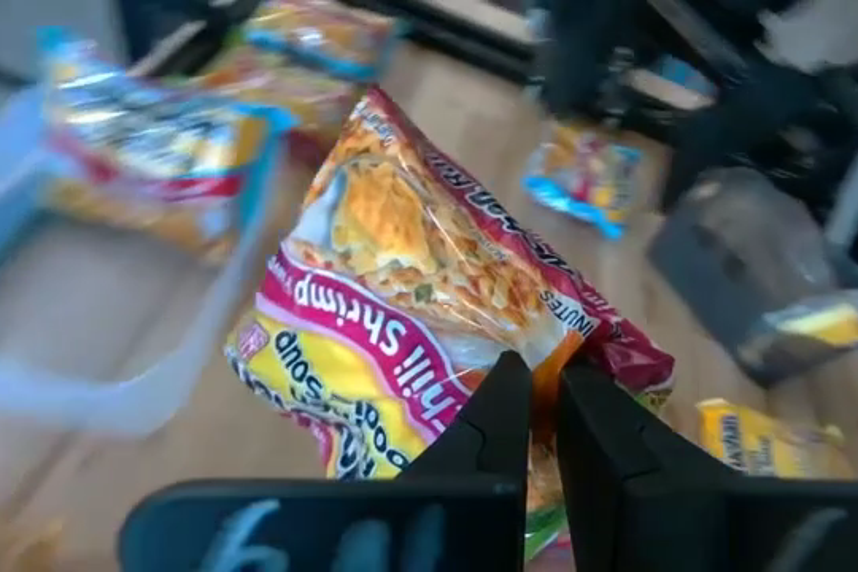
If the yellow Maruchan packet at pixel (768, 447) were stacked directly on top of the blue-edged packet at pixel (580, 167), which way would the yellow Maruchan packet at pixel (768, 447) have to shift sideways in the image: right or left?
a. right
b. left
b
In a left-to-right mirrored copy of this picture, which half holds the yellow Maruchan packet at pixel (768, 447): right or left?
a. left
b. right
a
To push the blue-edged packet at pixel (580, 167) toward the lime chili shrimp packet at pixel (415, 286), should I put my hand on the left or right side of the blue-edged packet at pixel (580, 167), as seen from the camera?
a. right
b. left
a
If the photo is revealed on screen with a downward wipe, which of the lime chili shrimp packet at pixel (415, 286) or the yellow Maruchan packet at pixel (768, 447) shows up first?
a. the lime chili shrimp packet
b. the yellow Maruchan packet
a
